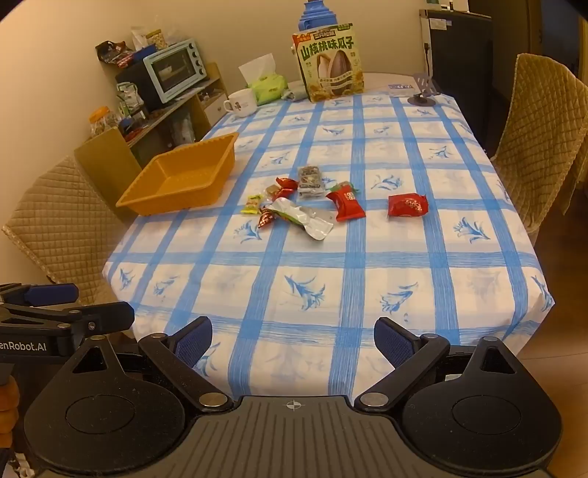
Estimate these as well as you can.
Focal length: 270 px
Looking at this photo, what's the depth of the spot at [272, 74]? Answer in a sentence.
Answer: Looking through the camera, the spot at [272, 74] is about 34.3 in away.
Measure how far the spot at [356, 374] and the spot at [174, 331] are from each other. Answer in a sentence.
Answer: Taking depth into account, the spot at [356, 374] and the spot at [174, 331] are 10.0 in apart.
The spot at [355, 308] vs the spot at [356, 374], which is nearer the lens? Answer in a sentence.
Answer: Between the spot at [355, 308] and the spot at [356, 374], the one closer to the camera is the spot at [356, 374].
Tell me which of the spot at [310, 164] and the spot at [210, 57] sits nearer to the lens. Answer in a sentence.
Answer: Of the spot at [310, 164] and the spot at [210, 57], the shallower in depth is the spot at [310, 164].
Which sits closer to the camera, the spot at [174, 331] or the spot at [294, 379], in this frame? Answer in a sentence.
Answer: Of the spot at [174, 331] and the spot at [294, 379], the camera is closer to the spot at [294, 379].
